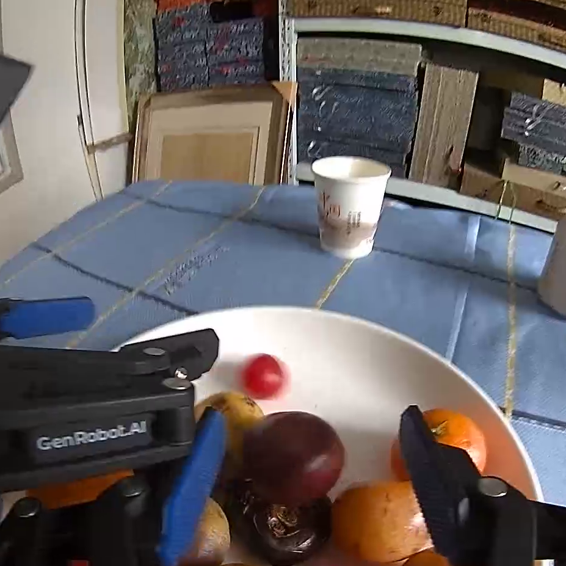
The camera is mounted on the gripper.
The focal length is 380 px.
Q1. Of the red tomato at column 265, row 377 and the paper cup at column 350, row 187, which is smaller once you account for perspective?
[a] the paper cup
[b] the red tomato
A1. [b] the red tomato

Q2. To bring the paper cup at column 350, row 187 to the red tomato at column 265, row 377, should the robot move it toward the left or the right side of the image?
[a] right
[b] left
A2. [b] left

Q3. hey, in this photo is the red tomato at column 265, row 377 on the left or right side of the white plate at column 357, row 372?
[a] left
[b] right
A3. [a] left

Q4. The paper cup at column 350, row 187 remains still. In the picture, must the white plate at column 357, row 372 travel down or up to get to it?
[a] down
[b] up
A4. [b] up

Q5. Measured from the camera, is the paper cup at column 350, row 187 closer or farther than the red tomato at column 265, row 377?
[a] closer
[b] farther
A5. [b] farther

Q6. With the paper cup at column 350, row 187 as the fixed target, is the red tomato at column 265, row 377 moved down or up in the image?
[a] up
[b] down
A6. [a] up

